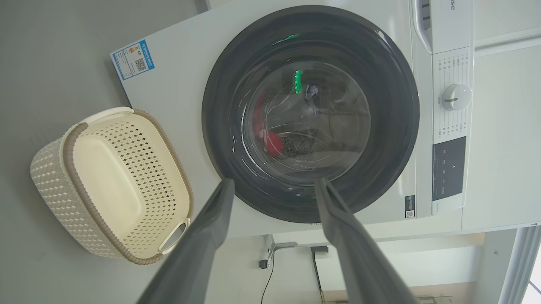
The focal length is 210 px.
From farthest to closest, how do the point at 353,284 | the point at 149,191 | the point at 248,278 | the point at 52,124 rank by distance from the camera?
the point at 248,278 > the point at 149,191 > the point at 52,124 > the point at 353,284

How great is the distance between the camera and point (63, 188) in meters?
0.261

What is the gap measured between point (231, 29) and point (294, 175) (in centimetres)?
35.8

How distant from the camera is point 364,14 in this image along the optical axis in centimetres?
37.8

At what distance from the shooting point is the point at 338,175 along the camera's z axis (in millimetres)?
500

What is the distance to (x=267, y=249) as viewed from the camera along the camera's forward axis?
4.391 ft

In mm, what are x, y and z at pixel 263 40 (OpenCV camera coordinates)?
(-16, -238, 401)

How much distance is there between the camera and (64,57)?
1.366 feet

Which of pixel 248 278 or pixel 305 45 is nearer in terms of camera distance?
pixel 305 45

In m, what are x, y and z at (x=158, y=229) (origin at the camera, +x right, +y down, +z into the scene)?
(-0.263, 0.159, 0.475)

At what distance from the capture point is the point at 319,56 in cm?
42.9

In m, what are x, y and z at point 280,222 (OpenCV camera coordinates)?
(0.024, 0.168, 0.569)

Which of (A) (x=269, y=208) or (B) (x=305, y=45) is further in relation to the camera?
(A) (x=269, y=208)

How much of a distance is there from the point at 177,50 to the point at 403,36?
17.90 inches

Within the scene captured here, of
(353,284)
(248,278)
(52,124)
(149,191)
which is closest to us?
(353,284)

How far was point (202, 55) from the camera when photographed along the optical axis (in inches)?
16.98

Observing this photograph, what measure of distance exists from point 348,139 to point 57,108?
2.020 ft

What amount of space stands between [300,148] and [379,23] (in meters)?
0.306

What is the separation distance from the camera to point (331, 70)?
0.444m

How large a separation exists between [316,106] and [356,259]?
46.4 cm

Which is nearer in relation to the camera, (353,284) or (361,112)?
(353,284)

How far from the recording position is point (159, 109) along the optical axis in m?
0.480

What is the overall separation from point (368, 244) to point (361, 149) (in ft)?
1.441
